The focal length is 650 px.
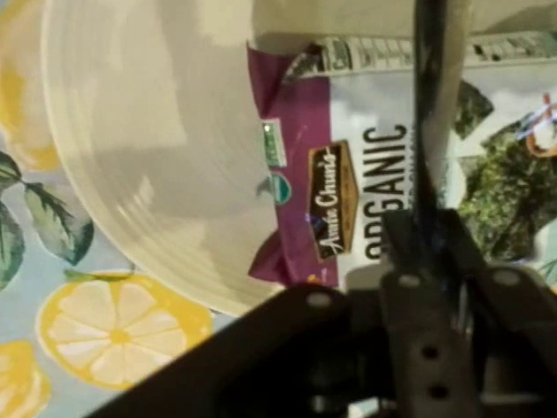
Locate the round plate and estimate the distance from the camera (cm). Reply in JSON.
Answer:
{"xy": [135, 115], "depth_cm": 21.8}

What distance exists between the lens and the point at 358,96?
0.187 meters

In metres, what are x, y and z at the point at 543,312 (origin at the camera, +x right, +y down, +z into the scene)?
(0.047, 0.018, 0.114)

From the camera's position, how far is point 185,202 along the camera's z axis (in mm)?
244

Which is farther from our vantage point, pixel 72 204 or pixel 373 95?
pixel 72 204

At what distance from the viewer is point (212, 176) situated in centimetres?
24.3

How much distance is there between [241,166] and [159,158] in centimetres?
3.1

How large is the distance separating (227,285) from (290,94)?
0.103 metres

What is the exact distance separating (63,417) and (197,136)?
0.181 metres

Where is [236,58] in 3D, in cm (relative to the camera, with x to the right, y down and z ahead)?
(-1.4, -5.1, 21.7)

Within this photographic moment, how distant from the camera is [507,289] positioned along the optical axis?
123 millimetres

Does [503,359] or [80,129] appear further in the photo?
[80,129]

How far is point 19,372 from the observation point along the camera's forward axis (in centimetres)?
30.8

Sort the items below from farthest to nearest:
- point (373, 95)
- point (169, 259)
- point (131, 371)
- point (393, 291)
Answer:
point (131, 371) > point (169, 259) > point (373, 95) > point (393, 291)

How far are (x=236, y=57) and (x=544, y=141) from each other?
10.4cm

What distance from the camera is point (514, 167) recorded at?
20.9 centimetres

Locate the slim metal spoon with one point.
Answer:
(443, 71)

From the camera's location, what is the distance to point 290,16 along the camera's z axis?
0.211 metres

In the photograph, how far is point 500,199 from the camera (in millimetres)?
217
